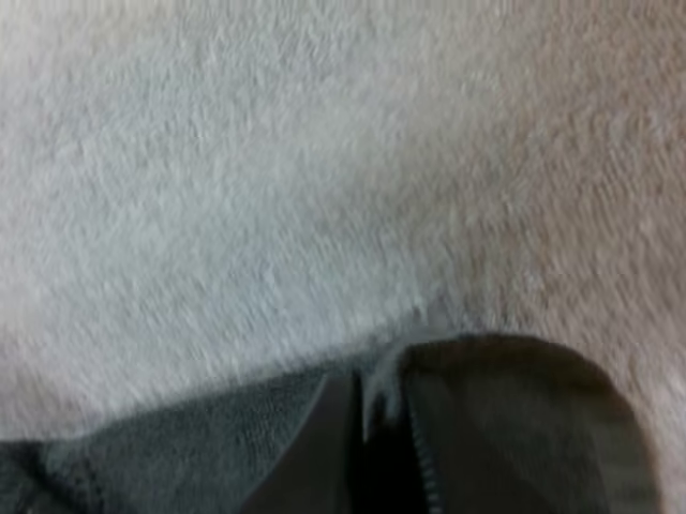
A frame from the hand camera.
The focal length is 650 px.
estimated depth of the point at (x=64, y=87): 11.5 in
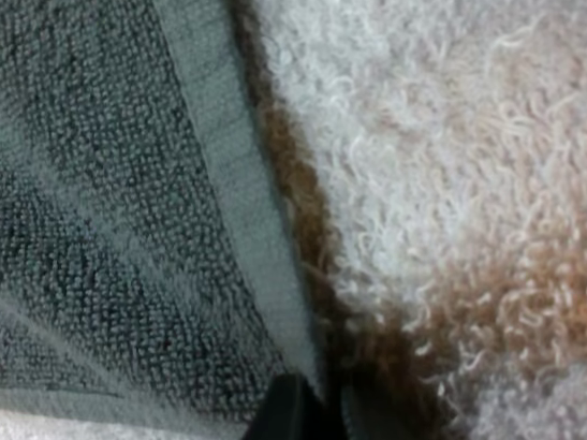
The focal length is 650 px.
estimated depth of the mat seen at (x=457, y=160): 3.8 in
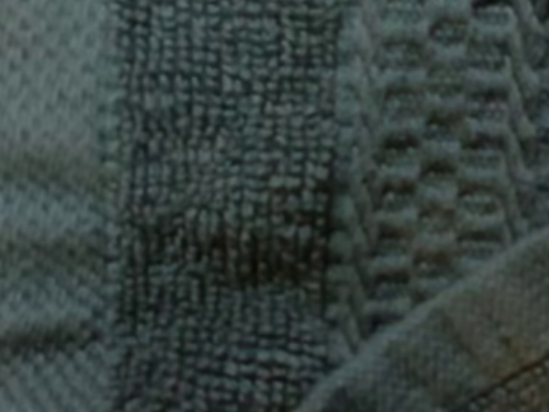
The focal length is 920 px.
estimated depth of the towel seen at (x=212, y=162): 4.9 in
